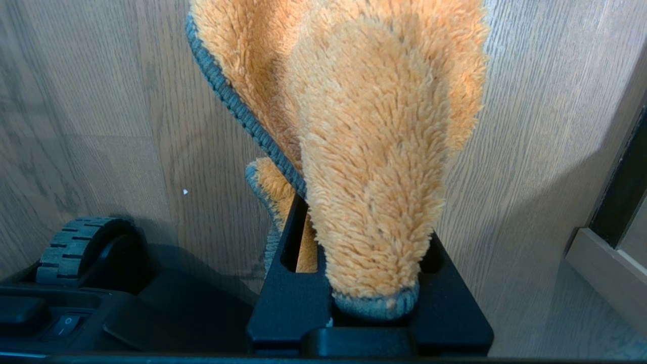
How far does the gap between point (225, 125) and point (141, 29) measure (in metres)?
0.143

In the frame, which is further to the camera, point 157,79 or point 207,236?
point 207,236

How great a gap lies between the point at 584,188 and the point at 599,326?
28.8 centimetres

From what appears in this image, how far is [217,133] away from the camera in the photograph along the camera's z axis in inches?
17.09

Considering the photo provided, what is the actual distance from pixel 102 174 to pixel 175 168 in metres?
0.112

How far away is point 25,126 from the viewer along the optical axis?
44.7cm

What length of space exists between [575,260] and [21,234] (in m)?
0.871

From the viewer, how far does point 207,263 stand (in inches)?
21.04

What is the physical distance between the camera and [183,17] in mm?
372

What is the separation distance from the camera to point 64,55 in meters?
0.403

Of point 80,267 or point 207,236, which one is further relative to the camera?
point 207,236

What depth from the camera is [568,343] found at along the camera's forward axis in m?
0.577

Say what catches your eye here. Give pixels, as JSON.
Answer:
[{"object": "cloth", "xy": [374, 151]}]

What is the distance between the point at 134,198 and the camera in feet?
1.606

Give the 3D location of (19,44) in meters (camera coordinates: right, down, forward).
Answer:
(-0.369, -0.170, 0.401)

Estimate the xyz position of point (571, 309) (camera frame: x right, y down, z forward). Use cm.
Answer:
(42.0, 21.3, 54.5)

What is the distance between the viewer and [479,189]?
0.449 meters
